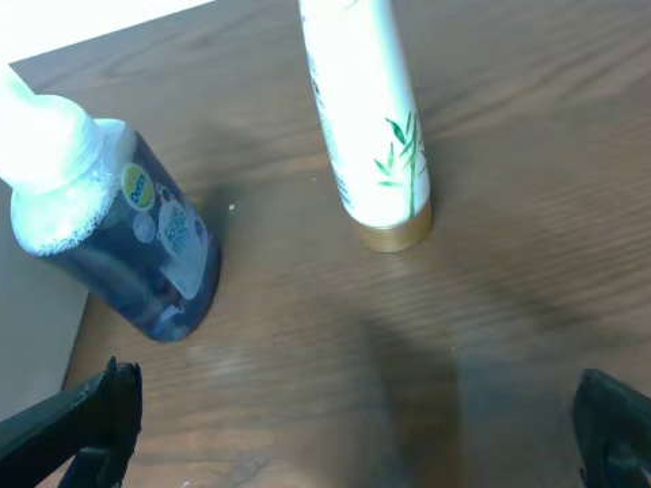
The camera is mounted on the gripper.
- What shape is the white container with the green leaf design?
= It is a long, narrow cylinder.
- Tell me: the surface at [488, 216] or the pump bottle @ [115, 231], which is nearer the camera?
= pump bottle @ [115, 231]
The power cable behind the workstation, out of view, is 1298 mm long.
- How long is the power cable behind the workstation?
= 1298 mm
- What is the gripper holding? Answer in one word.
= Nothing
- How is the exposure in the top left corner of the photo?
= Very bright and washed out
